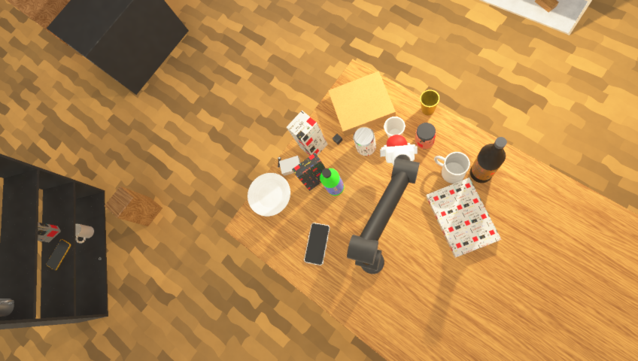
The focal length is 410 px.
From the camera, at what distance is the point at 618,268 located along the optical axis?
49.62 inches

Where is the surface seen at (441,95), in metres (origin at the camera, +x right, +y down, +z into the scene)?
(0.667, -0.462, 2.222)

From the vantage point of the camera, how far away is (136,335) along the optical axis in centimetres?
219.4

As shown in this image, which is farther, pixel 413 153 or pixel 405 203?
pixel 405 203

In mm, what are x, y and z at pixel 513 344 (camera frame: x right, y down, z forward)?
(602, 507, 1261)

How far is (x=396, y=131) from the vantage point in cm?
151.4

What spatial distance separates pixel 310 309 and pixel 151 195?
1.153m

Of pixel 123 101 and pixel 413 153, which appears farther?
pixel 123 101

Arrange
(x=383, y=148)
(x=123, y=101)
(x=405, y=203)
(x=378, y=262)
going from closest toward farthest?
(x=378, y=262) < (x=383, y=148) < (x=405, y=203) < (x=123, y=101)

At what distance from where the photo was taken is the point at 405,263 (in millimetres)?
1387

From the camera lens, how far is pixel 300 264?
1456mm

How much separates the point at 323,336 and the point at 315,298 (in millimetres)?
694

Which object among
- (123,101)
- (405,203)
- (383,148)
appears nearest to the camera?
(383,148)

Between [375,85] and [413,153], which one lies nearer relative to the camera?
[413,153]

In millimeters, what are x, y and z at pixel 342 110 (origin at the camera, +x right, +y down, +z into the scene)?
(89, -263, 1524)

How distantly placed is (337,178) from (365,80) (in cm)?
42.3

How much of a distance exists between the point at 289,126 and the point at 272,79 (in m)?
1.175

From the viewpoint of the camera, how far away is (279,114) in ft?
7.821

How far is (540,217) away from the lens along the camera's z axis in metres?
1.343

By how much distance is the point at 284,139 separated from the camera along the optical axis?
2334 millimetres

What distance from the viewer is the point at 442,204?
4.540 feet

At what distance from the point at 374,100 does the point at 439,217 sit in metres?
0.487

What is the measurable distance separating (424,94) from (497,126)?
0.865 metres
